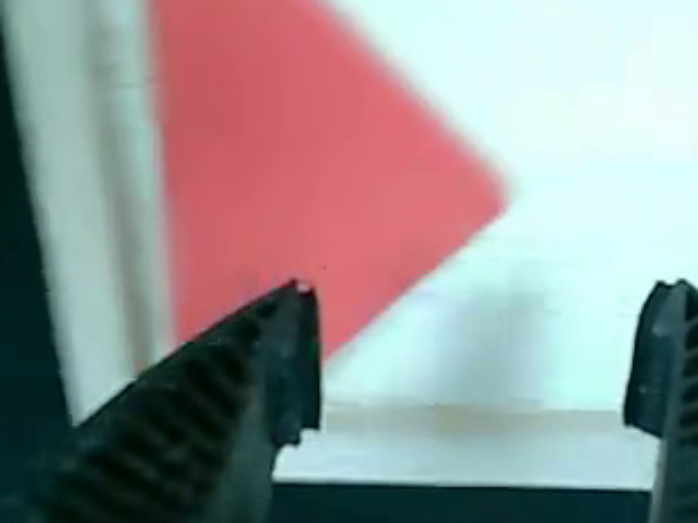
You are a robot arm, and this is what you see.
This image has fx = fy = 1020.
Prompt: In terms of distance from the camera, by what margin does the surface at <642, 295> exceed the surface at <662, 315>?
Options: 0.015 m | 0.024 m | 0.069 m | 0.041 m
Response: 0.041 m

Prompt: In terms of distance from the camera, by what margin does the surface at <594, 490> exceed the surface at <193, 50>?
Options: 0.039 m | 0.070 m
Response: 0.039 m

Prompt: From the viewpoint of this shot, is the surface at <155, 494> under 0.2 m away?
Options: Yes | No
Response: Yes

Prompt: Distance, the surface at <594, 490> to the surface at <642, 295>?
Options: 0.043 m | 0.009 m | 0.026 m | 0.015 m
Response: 0.043 m

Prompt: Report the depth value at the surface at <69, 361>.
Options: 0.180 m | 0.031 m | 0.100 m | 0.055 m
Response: 0.180 m

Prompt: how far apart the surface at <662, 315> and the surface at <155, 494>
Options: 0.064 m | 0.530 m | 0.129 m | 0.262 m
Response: 0.064 m

